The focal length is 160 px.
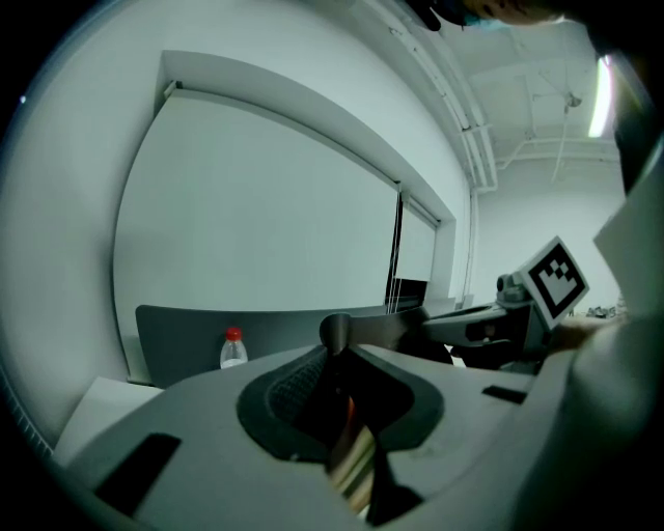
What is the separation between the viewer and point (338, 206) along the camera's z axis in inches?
26.73

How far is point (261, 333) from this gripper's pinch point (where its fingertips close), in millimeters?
344

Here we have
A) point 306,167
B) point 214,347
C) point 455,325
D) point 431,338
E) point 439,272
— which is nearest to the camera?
point 455,325

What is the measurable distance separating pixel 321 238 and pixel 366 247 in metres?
0.276

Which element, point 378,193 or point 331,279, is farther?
point 378,193

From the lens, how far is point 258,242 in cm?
51.2

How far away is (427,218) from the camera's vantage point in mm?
1274

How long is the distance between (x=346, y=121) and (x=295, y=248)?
1.939ft

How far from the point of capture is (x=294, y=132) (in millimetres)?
520

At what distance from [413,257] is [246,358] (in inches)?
49.65

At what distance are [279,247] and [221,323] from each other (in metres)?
0.325

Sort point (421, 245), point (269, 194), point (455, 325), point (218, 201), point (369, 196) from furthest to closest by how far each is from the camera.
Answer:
point (421, 245) > point (369, 196) > point (269, 194) > point (218, 201) > point (455, 325)

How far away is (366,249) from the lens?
803 millimetres

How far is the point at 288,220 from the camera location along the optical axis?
56.3cm

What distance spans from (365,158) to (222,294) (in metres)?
0.927

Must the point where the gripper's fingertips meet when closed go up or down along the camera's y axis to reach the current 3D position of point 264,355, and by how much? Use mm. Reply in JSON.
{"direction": "down", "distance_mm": 191}

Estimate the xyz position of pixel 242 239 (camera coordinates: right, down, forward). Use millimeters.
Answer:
(-304, -93, 479)

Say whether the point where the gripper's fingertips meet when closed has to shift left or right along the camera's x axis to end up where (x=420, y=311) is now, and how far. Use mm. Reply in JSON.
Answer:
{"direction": "right", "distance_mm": 87}

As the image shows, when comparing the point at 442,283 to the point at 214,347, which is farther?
the point at 442,283

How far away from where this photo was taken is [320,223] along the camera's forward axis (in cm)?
63.6

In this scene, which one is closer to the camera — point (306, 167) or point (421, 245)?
point (306, 167)

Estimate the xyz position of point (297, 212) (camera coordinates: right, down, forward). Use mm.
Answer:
(-136, -211, 577)

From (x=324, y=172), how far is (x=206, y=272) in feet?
1.963

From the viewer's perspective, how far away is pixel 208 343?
29.4cm

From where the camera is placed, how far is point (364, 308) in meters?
0.566

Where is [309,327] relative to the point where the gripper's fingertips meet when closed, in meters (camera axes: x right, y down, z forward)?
(-0.076, 0.128, 0.334)

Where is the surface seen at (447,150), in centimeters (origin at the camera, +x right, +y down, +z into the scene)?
(119.1, -119.8, 117.2)
